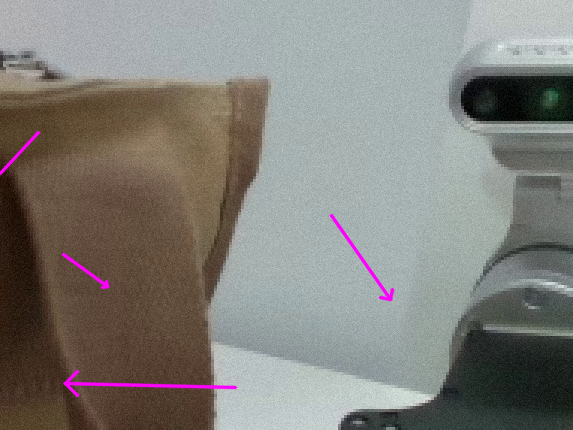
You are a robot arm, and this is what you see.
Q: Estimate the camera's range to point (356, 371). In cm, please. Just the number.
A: 93.4
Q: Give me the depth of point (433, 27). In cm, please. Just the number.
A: 88.3
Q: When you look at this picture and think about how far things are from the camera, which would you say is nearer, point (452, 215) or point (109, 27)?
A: point (109, 27)
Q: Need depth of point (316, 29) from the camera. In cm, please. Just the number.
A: 87.5
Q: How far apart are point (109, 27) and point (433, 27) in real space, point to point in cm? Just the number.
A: 24.2
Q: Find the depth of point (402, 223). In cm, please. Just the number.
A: 91.3
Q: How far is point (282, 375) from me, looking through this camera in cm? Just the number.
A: 86.1
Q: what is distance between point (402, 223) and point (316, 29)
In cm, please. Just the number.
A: 16.6
